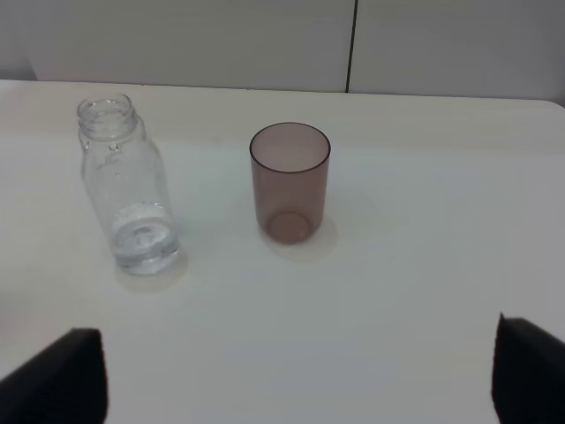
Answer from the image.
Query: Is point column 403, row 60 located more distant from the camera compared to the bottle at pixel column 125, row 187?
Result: yes
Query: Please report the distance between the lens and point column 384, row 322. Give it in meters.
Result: 0.467 m
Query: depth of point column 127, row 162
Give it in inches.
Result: 16.1 in
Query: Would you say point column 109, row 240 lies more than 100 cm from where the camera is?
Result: no
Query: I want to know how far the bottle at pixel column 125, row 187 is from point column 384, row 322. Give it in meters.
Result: 0.244 m
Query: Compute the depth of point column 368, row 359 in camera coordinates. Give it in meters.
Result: 0.443 m
